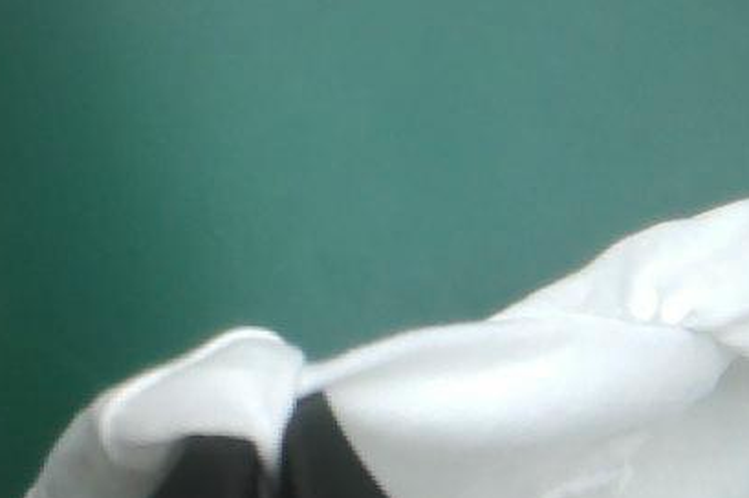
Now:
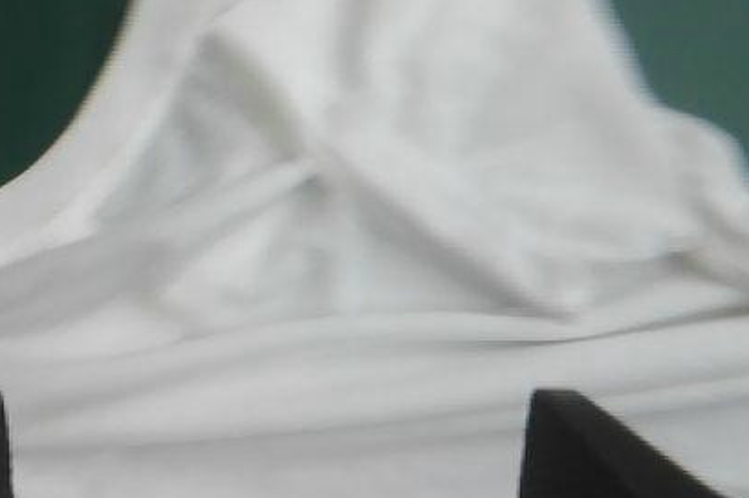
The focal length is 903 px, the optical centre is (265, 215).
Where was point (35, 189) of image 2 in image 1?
out of view
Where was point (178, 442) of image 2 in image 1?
out of view
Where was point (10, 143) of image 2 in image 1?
out of view
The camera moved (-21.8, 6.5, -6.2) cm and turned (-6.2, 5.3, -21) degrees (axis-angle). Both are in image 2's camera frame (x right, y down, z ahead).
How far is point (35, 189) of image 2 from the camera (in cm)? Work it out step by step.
Match in image 1: out of view, so can't triangulate
Depth by eye ≈ 32.2 cm
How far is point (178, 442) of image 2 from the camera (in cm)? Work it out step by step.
Match in image 1: out of view, so can't triangulate
Depth by eye ≈ 31.5 cm
